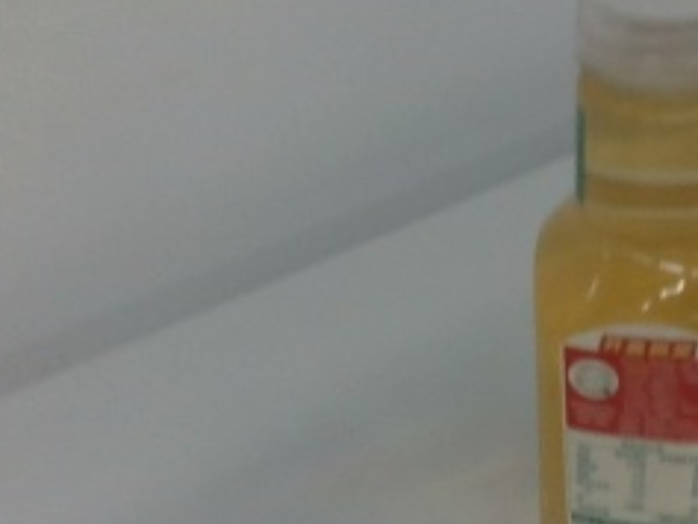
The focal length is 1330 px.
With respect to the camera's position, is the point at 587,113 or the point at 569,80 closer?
the point at 587,113

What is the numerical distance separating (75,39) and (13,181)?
0.061m

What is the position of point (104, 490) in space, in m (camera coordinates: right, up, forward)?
(-0.086, -0.080, 0.471)

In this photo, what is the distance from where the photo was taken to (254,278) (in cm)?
61.4

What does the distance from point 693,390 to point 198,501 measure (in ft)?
0.661

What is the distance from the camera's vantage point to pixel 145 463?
0.479m

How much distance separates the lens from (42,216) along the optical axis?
0.547 meters

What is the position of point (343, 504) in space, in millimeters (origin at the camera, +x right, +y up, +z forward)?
(-2, -82, 449)

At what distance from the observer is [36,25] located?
0.508 meters

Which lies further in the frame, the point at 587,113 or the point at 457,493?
the point at 457,493

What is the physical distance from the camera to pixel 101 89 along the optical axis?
53.2cm

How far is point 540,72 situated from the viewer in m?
0.633

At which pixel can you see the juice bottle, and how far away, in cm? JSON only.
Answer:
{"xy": [658, 360], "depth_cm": 31.8}

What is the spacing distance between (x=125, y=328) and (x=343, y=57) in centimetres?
15.1

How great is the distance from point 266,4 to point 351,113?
69mm

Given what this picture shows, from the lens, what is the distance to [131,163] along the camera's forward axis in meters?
0.555

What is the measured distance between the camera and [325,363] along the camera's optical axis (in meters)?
0.510
